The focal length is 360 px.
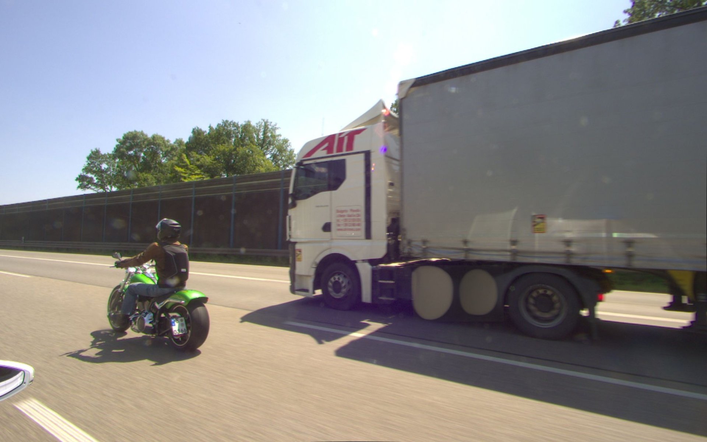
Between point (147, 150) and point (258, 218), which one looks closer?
point (258, 218)

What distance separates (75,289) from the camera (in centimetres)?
947

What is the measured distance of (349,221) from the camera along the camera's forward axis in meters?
6.96

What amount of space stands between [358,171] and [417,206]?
1361mm

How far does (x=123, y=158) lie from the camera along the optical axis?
6259 cm

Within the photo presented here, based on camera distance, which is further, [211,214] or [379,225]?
[211,214]

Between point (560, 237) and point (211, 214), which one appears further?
point (211, 214)

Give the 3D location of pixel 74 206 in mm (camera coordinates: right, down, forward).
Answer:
(-26113, -1893, 33744)

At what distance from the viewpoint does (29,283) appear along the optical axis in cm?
1052

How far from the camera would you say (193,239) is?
4692 millimetres

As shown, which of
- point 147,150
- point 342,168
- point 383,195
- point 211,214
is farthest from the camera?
point 147,150

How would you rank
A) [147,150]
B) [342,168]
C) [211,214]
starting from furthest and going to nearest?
[147,150] > [211,214] > [342,168]

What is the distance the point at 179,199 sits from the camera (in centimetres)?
2504

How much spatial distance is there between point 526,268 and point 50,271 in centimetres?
1668

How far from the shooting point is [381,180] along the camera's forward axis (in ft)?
21.7

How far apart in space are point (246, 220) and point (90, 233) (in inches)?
777

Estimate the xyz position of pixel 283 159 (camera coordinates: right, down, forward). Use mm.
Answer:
(-13258, -12383, 68224)

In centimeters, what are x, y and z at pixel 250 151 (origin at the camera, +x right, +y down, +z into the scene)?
(-1684, -1191, 5898)

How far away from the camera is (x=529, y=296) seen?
5.71 meters

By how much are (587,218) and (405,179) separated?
3247 millimetres

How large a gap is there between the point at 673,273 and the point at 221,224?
71.1 feet

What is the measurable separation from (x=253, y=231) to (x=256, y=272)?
7170 mm

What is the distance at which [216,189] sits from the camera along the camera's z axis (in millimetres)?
23085
